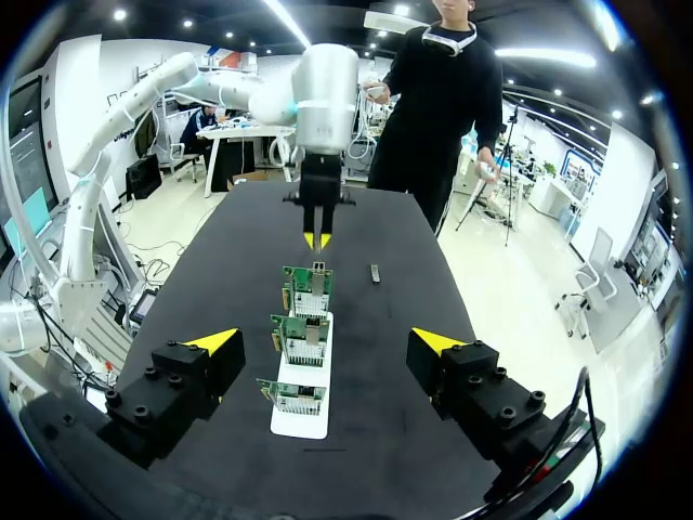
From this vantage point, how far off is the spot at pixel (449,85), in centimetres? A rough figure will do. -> ~59 centimetres
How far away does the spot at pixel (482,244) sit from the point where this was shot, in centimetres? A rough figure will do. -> ~200 centimetres
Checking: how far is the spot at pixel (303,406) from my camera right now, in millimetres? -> ~230 millimetres
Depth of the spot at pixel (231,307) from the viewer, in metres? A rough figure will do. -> ~0.40 metres
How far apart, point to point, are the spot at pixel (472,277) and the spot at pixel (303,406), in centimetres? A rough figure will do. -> ~183 centimetres
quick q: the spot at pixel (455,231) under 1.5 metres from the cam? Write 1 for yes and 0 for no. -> 0
